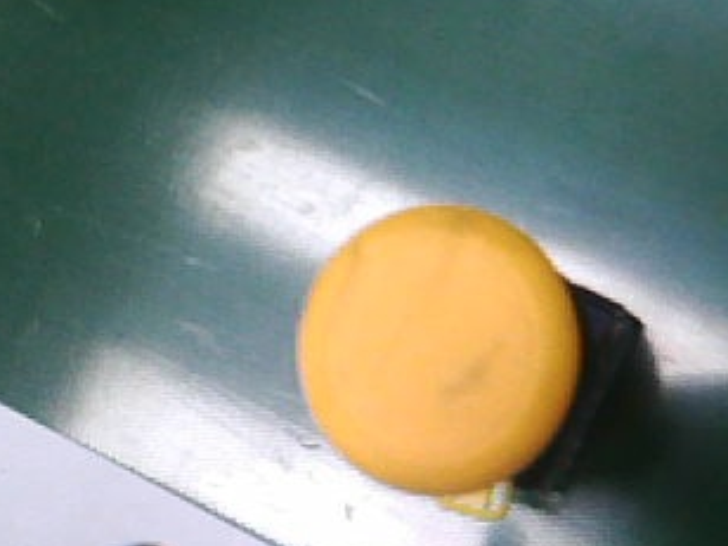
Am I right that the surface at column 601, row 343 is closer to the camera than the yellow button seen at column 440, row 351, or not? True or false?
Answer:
False.
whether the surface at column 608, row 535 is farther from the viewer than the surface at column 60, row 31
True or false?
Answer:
False.
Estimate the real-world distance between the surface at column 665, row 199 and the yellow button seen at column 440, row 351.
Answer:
0.083 m.
